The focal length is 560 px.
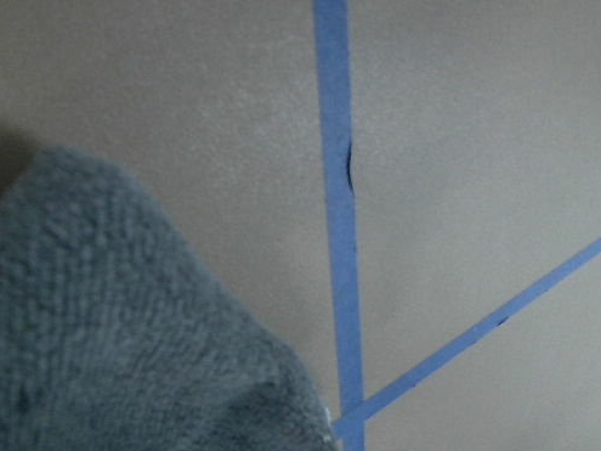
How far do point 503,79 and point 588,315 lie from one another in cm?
17.1

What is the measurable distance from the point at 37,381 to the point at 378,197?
0.337ft

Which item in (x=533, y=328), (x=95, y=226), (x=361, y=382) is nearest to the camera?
(x=95, y=226)

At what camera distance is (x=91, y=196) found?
98mm

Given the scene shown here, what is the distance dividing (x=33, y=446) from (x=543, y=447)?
300mm

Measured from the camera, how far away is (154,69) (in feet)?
0.37

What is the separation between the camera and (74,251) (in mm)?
99

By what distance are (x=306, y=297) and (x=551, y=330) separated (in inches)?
6.57

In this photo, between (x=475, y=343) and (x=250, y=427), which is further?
(x=475, y=343)

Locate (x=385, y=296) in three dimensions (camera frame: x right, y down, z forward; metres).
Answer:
(0.028, 0.023, 0.188)

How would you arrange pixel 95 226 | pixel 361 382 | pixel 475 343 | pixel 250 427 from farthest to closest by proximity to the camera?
pixel 475 343 > pixel 361 382 > pixel 250 427 > pixel 95 226

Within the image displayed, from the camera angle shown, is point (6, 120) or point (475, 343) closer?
point (6, 120)

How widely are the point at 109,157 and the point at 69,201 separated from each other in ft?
0.07

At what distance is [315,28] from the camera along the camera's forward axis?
0.13 m

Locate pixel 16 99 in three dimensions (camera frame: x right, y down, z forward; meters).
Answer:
(-0.051, -0.023, 0.100)

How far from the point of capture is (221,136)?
12.9 cm

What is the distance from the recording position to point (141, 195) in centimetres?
11.0

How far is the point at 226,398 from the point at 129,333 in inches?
1.48

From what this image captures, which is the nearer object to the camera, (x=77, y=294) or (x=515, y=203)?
(x=77, y=294)

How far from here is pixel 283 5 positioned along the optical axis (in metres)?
0.13

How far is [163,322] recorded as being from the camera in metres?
0.12

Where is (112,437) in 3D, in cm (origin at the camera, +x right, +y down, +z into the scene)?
(-4.2, 4.7, 12.6)

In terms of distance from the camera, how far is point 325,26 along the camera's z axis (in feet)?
0.44
